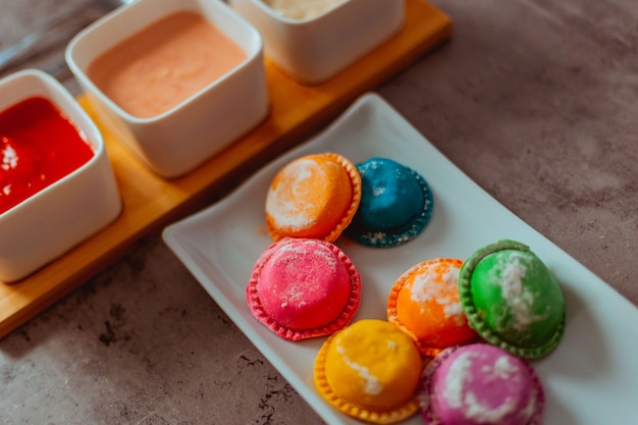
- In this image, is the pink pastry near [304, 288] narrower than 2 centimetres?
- No
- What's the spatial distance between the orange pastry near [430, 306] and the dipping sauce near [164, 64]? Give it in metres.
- Roughly 0.195 metres
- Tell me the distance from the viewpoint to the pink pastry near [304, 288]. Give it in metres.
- Roughly 0.462 metres
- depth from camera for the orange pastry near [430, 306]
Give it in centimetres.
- Roughly 44.8 centimetres
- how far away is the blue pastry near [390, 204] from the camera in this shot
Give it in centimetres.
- Roughly 48.5 centimetres
